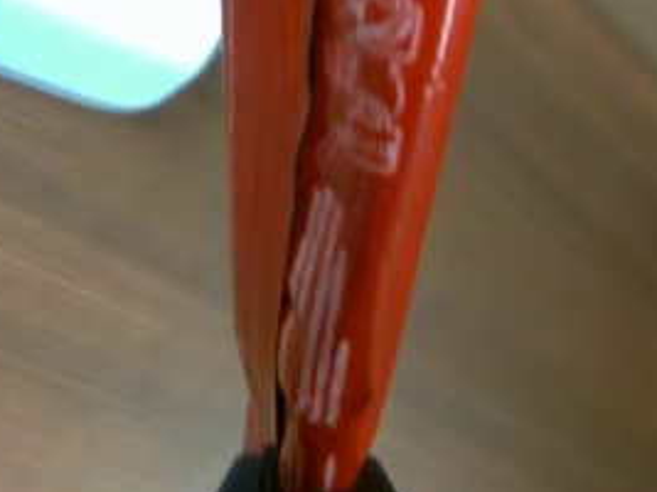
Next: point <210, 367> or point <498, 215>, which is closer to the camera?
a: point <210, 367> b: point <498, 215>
a

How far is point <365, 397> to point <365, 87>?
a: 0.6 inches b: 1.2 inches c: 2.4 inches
b

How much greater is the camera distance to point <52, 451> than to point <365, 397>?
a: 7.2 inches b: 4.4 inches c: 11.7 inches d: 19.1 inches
a

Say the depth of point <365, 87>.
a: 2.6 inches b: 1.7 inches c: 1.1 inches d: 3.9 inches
a

